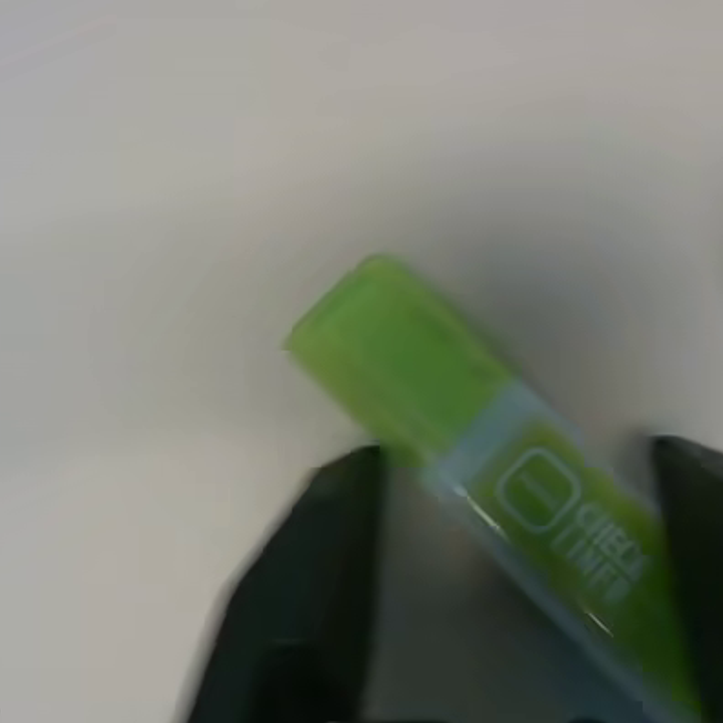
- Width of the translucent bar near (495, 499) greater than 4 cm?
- No.
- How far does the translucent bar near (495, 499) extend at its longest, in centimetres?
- 8.4 cm.
